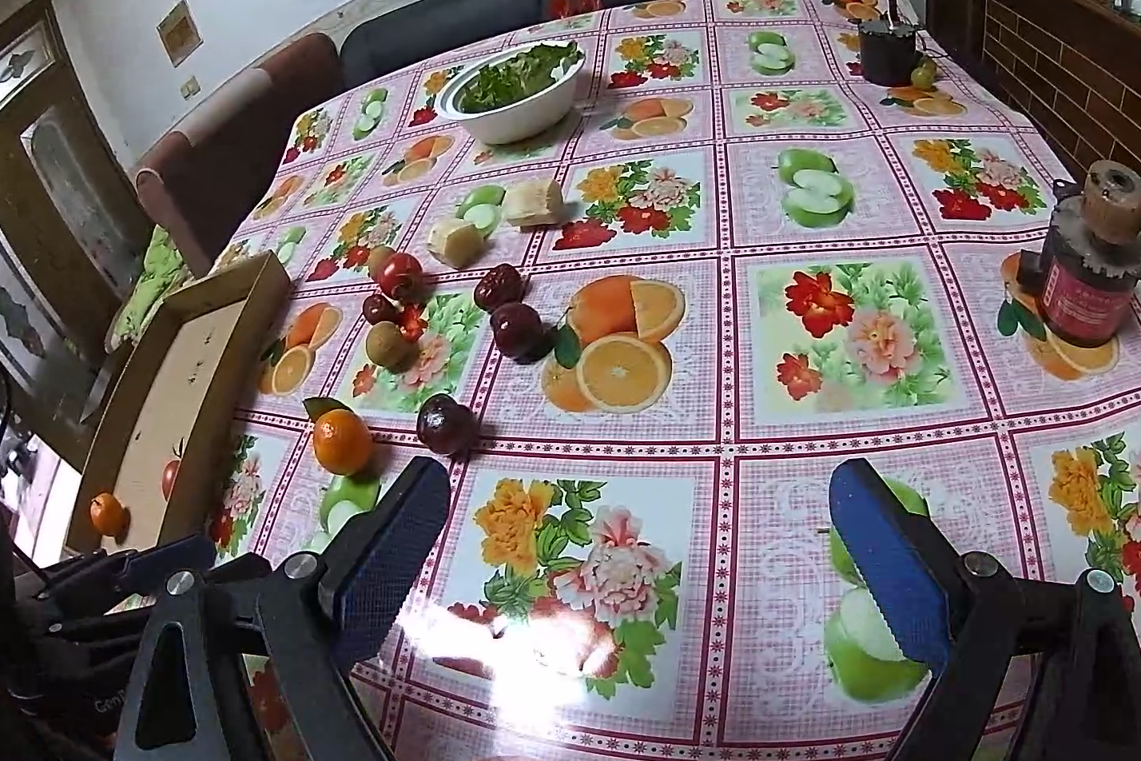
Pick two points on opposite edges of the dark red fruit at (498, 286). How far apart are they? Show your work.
Real span ≈ 3.0 cm
Edges: (473, 296), (522, 278)
Span in the image = sqrt((522 - 473)^2 + (296 - 278)^2) = 52 px
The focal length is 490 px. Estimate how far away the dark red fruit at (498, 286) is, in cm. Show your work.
Distance = focal length * real span / span in the image = 490 * 3.0 / 52 = 28.3 cm
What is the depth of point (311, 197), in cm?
46.9
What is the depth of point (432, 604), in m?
0.167
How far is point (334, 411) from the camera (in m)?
0.214
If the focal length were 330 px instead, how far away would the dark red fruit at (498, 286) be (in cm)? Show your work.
Distance = focal length * real span / span in the image = 330 * 3.0 / 52 = 19.0 cm
